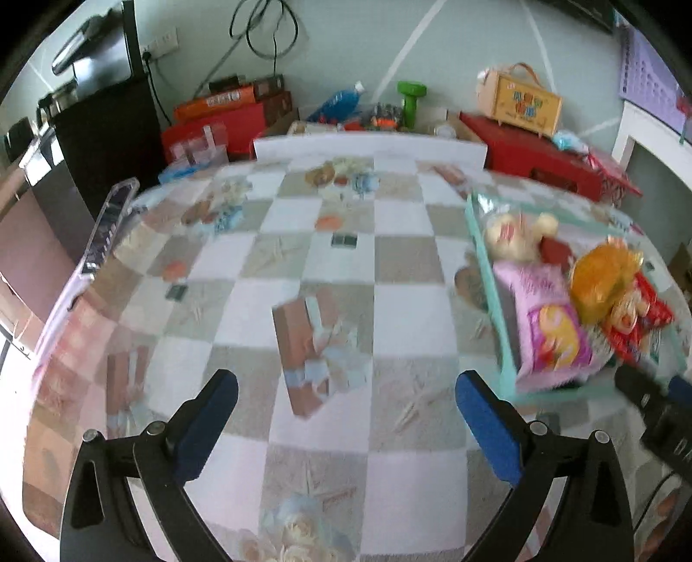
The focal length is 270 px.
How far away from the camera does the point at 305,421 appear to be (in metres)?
0.15

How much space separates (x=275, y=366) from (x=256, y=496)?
9.1 cm

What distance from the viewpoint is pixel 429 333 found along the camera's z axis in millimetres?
186

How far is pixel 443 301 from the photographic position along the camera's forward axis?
0.20m

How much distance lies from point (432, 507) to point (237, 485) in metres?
0.12

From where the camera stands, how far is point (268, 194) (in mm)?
313

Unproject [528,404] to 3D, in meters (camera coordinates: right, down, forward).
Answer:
(0.128, 0.075, 0.142)

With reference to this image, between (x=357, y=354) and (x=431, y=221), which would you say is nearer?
(x=357, y=354)

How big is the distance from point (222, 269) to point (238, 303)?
0.05 meters

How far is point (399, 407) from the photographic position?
0.15 meters

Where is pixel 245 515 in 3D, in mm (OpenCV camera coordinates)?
(-59, 130, 111)

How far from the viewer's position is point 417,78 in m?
0.48

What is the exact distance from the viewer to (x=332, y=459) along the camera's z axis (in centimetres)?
13.6

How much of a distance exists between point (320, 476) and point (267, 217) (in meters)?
0.26

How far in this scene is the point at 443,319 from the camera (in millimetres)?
193

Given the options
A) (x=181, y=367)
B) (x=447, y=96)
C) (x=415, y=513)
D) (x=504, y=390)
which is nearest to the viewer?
(x=415, y=513)

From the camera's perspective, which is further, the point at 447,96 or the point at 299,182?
the point at 447,96

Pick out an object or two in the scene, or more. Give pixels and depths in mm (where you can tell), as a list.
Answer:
- checkered desk (329, 277): 224 mm
- teal-rimmed tray (489, 277): 189 mm
- yellow gift case (526, 104): 395 mm
- pink packet (547, 320): 123 mm
- orange bag (606, 277)
